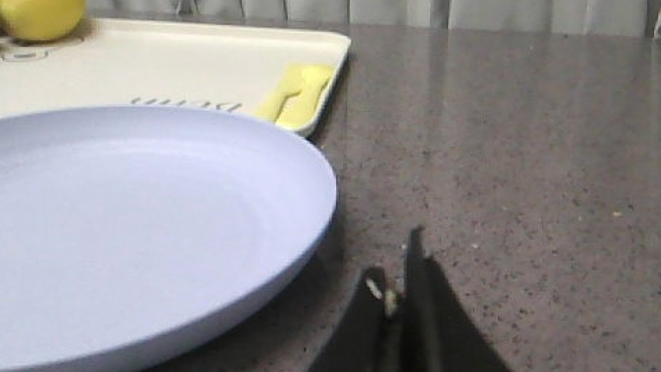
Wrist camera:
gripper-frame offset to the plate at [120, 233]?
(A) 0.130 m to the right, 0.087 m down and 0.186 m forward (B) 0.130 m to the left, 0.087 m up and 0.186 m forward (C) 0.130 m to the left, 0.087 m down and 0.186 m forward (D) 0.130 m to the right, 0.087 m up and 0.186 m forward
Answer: C
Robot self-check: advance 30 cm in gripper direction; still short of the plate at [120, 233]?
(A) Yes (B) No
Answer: B
